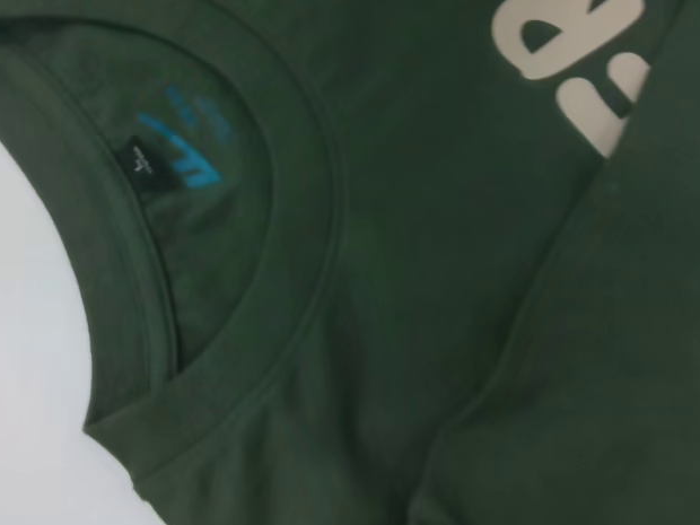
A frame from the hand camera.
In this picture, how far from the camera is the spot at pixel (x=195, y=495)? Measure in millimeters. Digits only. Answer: 247
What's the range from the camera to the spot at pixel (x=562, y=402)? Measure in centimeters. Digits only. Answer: 24
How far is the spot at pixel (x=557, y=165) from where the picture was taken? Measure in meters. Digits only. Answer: 0.26
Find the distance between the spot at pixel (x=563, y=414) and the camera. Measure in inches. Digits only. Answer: 10
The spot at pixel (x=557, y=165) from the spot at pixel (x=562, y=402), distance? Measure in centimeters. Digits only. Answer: 9
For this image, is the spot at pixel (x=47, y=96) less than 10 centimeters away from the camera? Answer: No.
